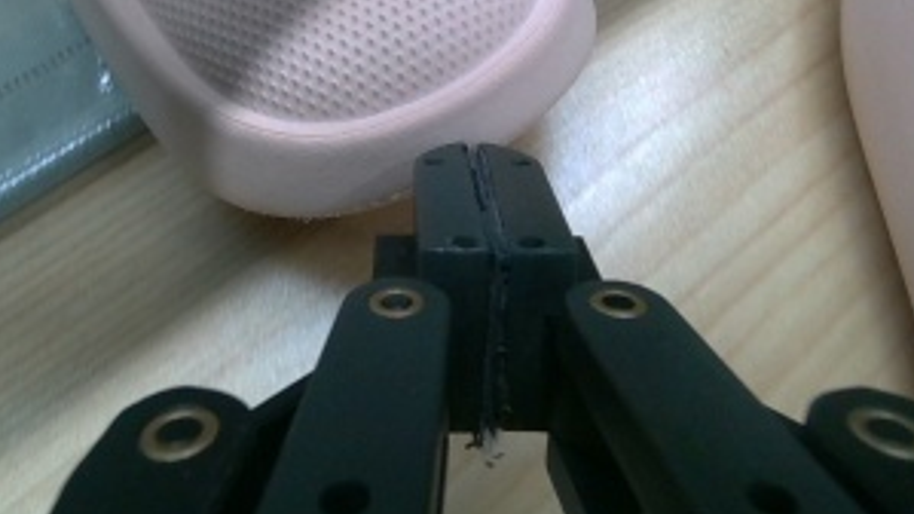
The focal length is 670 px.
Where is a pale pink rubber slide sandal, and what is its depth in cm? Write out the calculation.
Pixel: (377, 13)
Opposite edges: (90, 30), (594, 30)
Span in pixels = 594 − 90 = 504 px
True span ≈ 8.7 cm
Distance from the camera = focal length × true span / span in pixels = 670 × 8.7 / 504 = 11.6 cm
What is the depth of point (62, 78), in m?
0.15
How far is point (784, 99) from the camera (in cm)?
14.8
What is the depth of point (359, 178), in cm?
10.1
